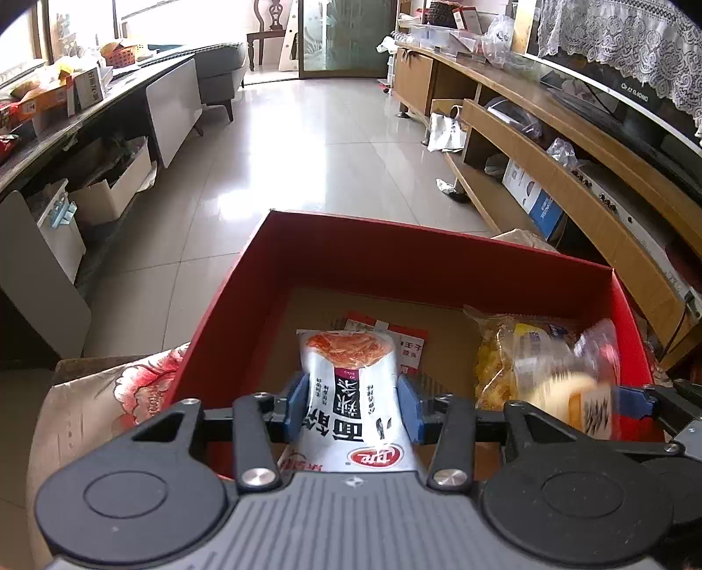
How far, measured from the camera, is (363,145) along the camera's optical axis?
43.56 inches

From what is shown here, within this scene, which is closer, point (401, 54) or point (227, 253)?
point (227, 253)

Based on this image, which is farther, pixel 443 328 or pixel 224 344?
pixel 443 328

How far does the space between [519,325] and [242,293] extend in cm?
18.1

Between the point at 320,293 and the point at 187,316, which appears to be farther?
the point at 187,316

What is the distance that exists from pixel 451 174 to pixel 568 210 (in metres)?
0.642

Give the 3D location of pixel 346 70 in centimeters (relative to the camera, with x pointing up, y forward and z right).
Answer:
(175.8, 199.9, -5.3)

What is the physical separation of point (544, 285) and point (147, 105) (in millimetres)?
933

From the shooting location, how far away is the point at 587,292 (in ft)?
0.705

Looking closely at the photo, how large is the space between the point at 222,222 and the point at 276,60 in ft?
8.485

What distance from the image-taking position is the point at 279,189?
0.882 meters

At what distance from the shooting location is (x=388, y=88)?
5.699 ft

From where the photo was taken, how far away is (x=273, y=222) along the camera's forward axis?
22.5 cm

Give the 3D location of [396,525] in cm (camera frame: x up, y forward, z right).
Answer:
(-3.8, 4.7, 0.7)

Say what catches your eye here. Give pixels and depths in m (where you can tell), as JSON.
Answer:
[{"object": "cake", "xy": [575, 395], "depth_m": 0.138}, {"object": "long wooden TV cabinet", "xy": [563, 183], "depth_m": 0.409}, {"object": "red box", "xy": [395, 237], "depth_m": 0.221}, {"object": "cluttered low table", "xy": [66, 114]}, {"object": "silver noodle snack pack", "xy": [351, 386], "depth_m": 0.142}, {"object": "cardboard box", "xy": [114, 189], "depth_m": 0.535}]

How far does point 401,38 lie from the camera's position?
1241mm

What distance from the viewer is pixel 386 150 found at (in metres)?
1.085

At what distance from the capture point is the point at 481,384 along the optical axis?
0.189 m
